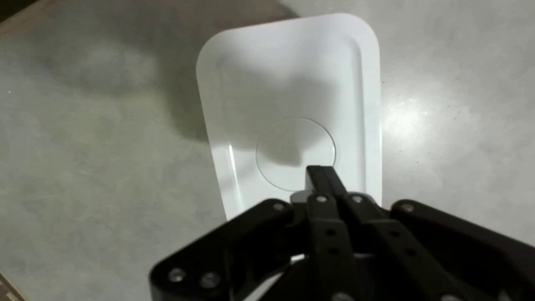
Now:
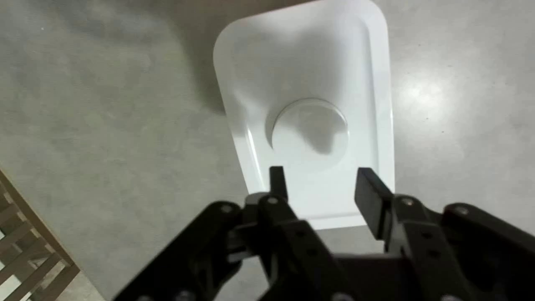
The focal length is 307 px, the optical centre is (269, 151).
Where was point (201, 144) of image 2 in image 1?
[179, 193]
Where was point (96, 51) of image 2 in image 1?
[66, 110]
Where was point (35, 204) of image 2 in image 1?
[7, 271]
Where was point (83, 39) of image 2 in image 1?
[53, 100]
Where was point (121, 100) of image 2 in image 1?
[94, 156]
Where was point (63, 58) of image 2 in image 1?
[32, 119]
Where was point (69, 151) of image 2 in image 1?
[42, 212]
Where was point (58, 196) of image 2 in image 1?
[31, 260]
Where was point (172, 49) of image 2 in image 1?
[144, 103]
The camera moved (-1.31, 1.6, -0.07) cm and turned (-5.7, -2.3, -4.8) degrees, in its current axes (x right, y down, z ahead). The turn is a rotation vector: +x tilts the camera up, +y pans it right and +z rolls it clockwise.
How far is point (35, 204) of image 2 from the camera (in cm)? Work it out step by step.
Same point in image 1: (7, 271)
Lens distortion: small
Corrected for the turn = (7, 271) rotated by (5.7, 2.3, 4.8) degrees = (27, 214)
Disparity in y = 214 − 204 = 10 px
Pixels from centre = 214 − 151 = 63 px
Depth = (focal length × move down − pixels from centre × move ahead) ÷ disparity = (307 × 1.6 − 63 × (-0.07)) ÷ 10 = (491.2 − (-4.41)) ÷ 10 = 495.61 ÷ 10 = 49.6 cm
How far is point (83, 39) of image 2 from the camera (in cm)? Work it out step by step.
Same point in image 1: (53, 100)
Lens distortion: small
Corrected for the turn = (53, 100) rotated by (5.7, 2.3, 4.8) degrees = (72, 52)
Disparity in y = 52 − 39 = 13 px
Pixels from centre = 52 − 151 = -99 px
Depth = (focal length × move down − pixels from centre × move ahead) ÷ disparity = (307 × 1.6 − (-99) × (-0.07)) ÷ 13 = (491.2 − 6.93) ÷ 13 = 484.27 ÷ 13 = 37.3 cm
